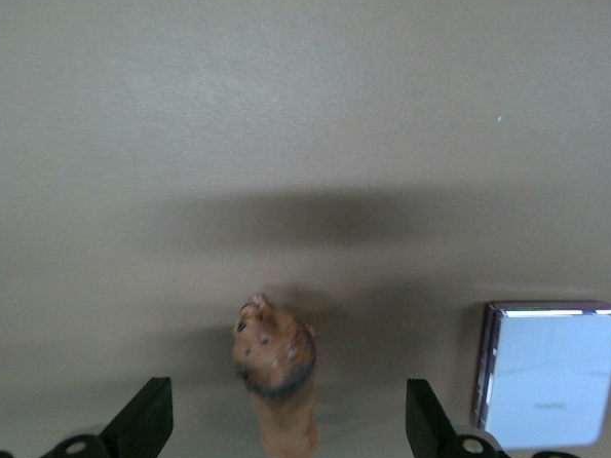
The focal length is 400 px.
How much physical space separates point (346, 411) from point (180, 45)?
218 mm

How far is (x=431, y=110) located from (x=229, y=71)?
102mm

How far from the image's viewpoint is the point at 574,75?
19.9 centimetres

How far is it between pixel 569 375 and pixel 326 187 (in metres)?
0.172

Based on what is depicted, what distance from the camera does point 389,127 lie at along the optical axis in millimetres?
202

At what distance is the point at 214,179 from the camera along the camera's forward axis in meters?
0.205

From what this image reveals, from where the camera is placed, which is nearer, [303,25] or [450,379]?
[303,25]

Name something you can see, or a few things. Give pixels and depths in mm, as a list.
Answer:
- orange-brown lion statue (277, 398): 165 mm

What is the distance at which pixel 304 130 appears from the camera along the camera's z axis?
20.1 centimetres

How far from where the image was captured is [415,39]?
19.4 centimetres

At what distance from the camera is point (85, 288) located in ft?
0.701

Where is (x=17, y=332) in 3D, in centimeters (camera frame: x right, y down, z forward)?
(-15.6, 5.6, 21.7)

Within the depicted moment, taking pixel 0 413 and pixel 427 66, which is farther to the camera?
pixel 0 413

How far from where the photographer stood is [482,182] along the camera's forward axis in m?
0.209

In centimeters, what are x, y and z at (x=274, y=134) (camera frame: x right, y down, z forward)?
(-1.5, -4.8, 20.1)

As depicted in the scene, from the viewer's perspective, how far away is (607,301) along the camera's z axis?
22.5 centimetres

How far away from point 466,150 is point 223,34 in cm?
13.4
